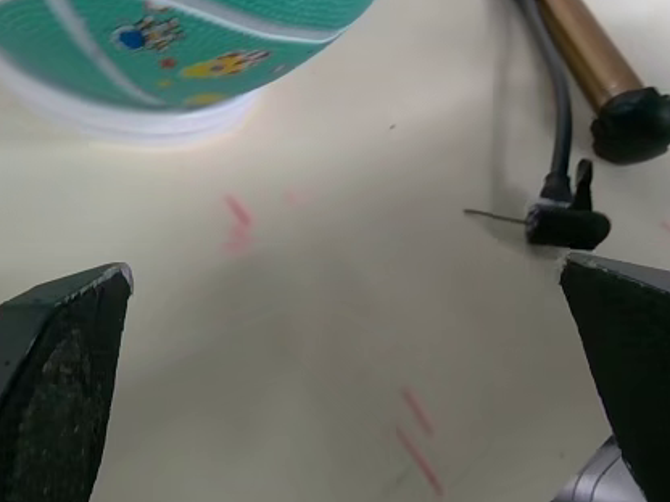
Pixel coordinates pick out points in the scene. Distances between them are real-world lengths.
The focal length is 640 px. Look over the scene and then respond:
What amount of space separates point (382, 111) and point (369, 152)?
2.7 cm

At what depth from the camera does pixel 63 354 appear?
0.07m

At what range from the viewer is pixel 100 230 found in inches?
6.57

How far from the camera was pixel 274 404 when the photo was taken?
15.8 centimetres

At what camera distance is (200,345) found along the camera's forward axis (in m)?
0.16

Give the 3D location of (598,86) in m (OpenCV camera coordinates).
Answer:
(0.123, -0.078, 0.302)

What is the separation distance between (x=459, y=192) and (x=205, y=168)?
9.9 centimetres

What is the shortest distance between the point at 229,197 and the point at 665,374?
0.14 meters

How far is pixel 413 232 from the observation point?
22.0cm

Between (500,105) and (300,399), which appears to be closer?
(300,399)

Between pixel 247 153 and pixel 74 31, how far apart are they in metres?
0.09

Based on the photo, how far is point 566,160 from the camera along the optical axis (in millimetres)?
264

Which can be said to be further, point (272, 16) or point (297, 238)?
point (297, 238)

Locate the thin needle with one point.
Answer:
(495, 216)

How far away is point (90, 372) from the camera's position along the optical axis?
82 millimetres

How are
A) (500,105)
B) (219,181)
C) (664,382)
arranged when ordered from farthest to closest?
(500,105)
(219,181)
(664,382)

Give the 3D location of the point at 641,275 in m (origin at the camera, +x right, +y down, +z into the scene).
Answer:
(0.040, 0.003, 0.087)

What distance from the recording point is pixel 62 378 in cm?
7.1
